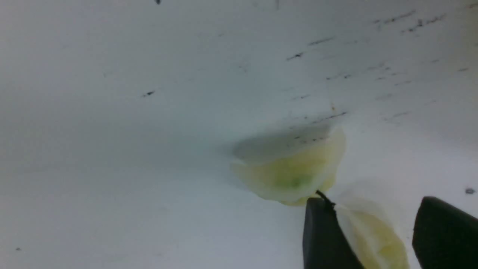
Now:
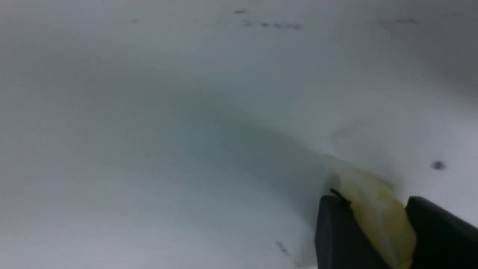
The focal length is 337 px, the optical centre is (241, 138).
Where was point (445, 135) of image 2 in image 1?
[465, 172]
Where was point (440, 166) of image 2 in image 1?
[472, 191]
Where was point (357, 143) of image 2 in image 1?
[402, 191]
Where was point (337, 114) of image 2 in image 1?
[382, 177]
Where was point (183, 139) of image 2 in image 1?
[287, 213]
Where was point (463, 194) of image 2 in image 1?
out of view
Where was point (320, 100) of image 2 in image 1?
[368, 172]
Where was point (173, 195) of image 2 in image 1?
[291, 246]
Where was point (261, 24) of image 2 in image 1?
[316, 140]
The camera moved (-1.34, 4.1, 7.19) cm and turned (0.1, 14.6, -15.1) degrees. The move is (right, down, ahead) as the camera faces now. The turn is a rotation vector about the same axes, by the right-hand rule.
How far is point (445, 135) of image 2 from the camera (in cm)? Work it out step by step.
In image 1: (465, 172)
Lens distortion: small
Without the rotation = (465, 172) rotated by (-0.1, -14.6, 15.1) degrees = (344, 209)
Disparity in x = 344 - 445 = -101 px
Pixels from centre = 344 - 241 = 103 px
Depth = (focal length * move right - pixels from centre * move ahead) / disparity = (337 * (-1.34) - 103 * 7.19) / (-101) = (-451.58 - 740.57) / (-101) = -1192.15 / (-101) = 11.8 cm
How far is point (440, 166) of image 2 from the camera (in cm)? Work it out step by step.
In image 1: (472, 191)
Lens distortion: small
Without the rotation = (472, 191) rotated by (-0.1, -14.6, 15.1) degrees = (345, 226)
Disparity in x = 345 - 440 = -95 px
Pixels from centre = 345 - 241 = 104 px
Depth = (focal length * move right - pixels from centre * move ahead) / disparity = (337 * (-1.34) - 104 * 7.19) / (-95) = (-451.58 - 747.76) / (-95) = -1199.34 / (-95) = 12.6 cm
